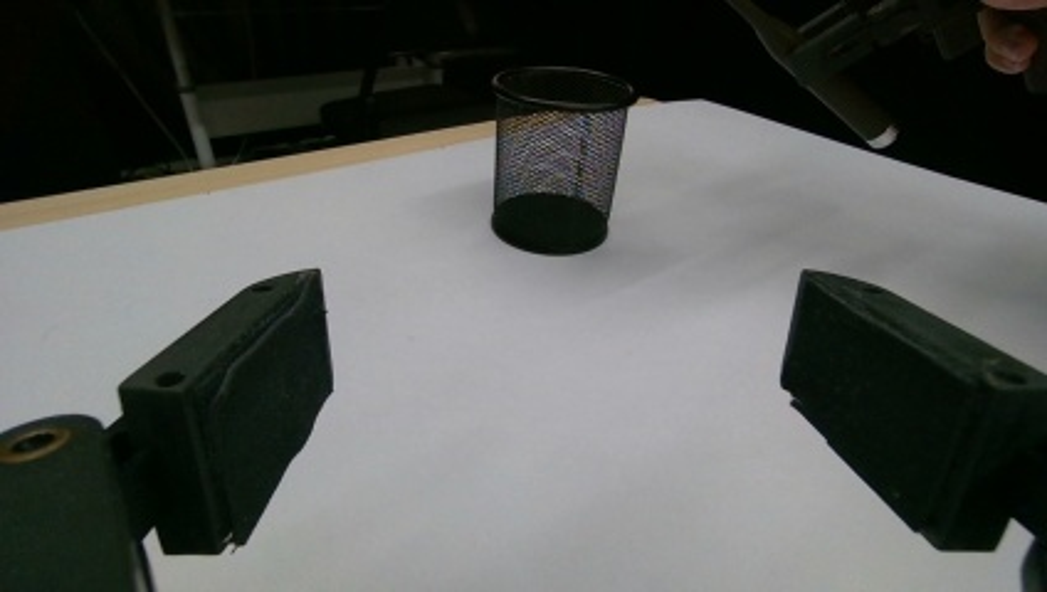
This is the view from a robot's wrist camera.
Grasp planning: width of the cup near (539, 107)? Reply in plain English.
3.0 inches or so.
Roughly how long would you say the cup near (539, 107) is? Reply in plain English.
5.0 inches.
